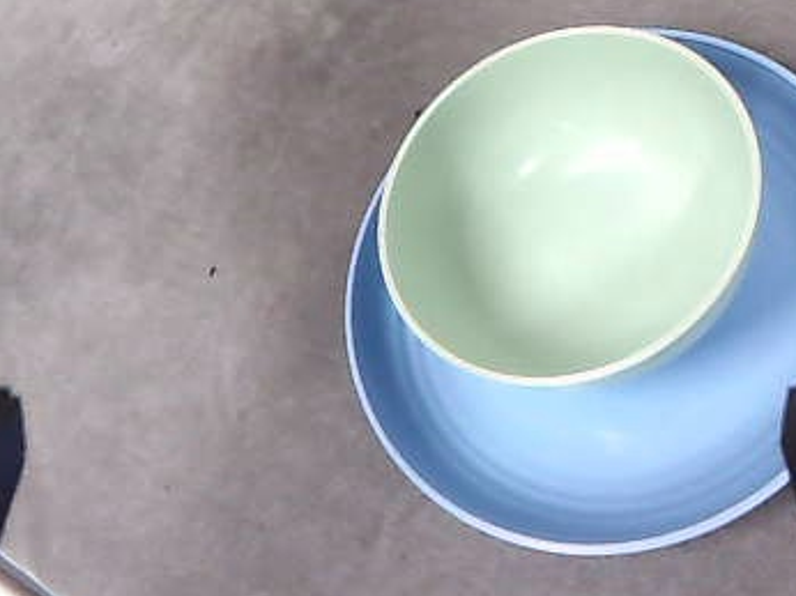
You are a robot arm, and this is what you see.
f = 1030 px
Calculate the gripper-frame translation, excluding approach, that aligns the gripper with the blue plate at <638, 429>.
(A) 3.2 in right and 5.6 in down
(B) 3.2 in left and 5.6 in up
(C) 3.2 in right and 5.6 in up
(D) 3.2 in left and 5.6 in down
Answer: A
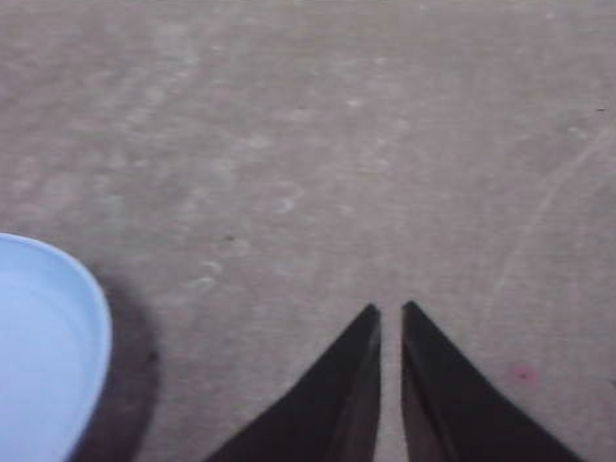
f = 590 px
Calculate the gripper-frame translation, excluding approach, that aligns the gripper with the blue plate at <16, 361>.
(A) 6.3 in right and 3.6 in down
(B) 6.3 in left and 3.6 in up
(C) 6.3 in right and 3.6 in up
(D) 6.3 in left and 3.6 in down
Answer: D
